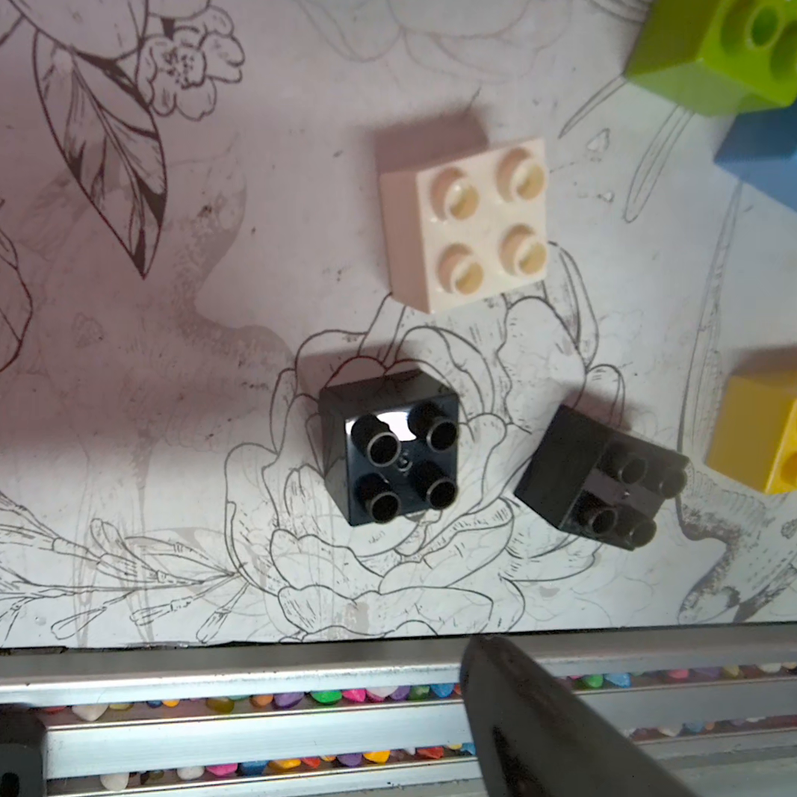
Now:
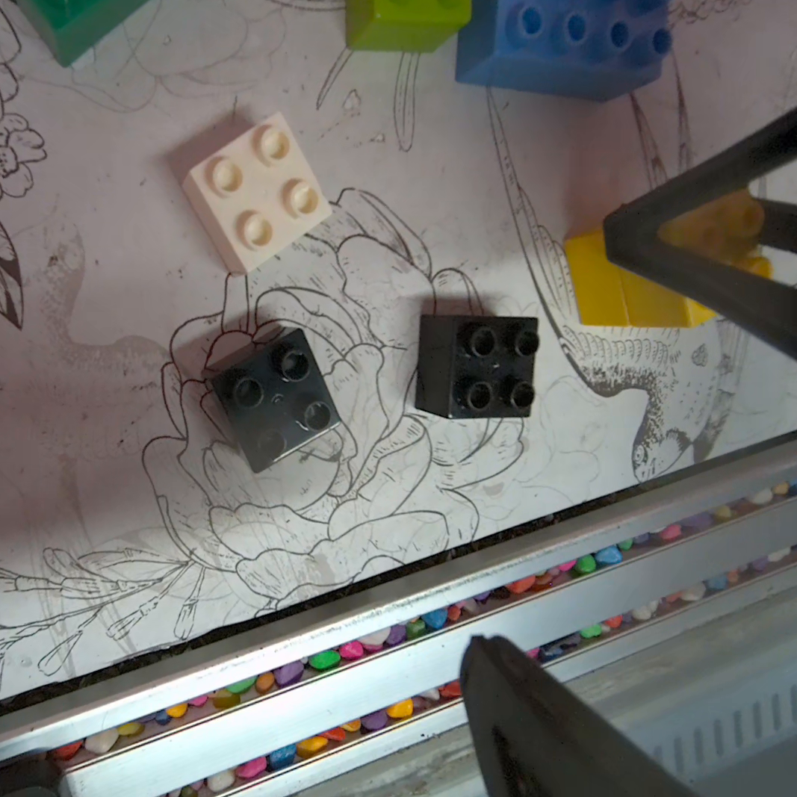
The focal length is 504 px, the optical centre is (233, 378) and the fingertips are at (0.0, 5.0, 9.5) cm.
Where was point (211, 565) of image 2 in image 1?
[256, 582]
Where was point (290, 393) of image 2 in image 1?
[419, 457]
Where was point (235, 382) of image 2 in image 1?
[374, 432]
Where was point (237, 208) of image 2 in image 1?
[450, 237]
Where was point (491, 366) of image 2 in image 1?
[623, 492]
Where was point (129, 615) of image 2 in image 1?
[158, 606]
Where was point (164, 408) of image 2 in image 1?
[267, 416]
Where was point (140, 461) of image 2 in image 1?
[222, 461]
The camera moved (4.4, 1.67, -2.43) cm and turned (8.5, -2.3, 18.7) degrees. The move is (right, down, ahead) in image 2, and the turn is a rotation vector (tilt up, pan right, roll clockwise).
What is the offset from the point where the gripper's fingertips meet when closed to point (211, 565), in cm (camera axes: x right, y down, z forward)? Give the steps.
Match in image 1: (256, 582)
Lens distortion: small
With the camera's turn undone = (256, 582) rotated by (-8.5, 2.3, -18.7) degrees = (361, 652)
Disparity in x = 361 - 211 = 150 px
Pixels from centre = 361 - 233 = 128 px
Depth = (focal length * move right - pixels from centre * move ahead) / disparity = (504 * 4.4 - 128 * (-2.43)) / 150 = (2217.6 - (-311.04)) / 150 = 2528.64 / 150 = 16.9 cm
Right of the camera ~ -0.7 cm
Down from the camera ~ 5.9 cm
From the fingertips = (right, down, depth) - fingertips = (-0.7, 5.9, 16.9) - (0.0, 5.0, 9.5) = (-0.7, 0.9, 7.4) cm
Between the fingers? no
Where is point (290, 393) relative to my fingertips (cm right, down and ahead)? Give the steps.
Match in image 1: (419, 457)
Lens distortion: small
With the camera's turn undone = (419, 457) rotated by (-8.5, 2.3, -18.7) degrees = (476, 466)
Disparity in x = 476 - 290 = 186 px
Pixels from centre = 476 - 233 = 243 px
Depth = (focal length * move right - pixels from centre * move ahead) / disparity = (504 * 4.4 - 243 * (-2.43)) / 186 = (2217.6 - (-590.49)) / 186 = 2808.09 / 186 = 15.1 cm
Right of the camera = (x - centre x) * depth / focal length = (290 - 233) * 15.1 / 504 = 1.7 cm
Down from the camera = (y - centre y) * depth / focal length = (393 - 378) * 15.1 / 504 = 0.4 cm
From the fingertips = (right, down, depth) - fingertips = (1.7, 0.4, 15.1) - (0.0, 5.0, 9.5) = (1.7, -4.6, 5.6) cm
Between the fingers? no
